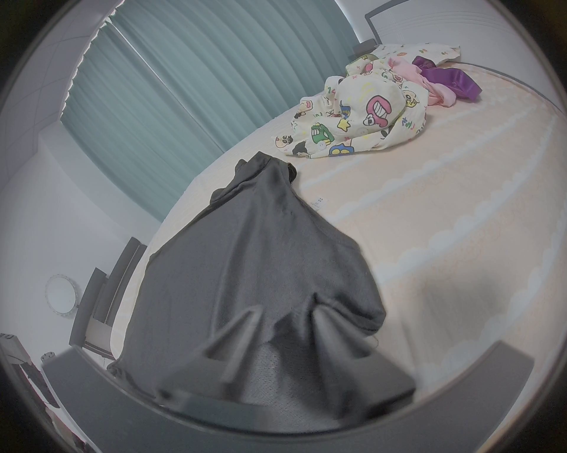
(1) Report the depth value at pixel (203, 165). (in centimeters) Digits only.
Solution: 155.3
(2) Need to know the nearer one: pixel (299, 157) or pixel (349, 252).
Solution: pixel (349, 252)
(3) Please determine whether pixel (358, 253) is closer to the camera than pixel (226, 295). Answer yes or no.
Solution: yes
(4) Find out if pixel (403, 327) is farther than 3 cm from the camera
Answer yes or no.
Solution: yes
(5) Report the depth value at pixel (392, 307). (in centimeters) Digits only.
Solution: 8.3
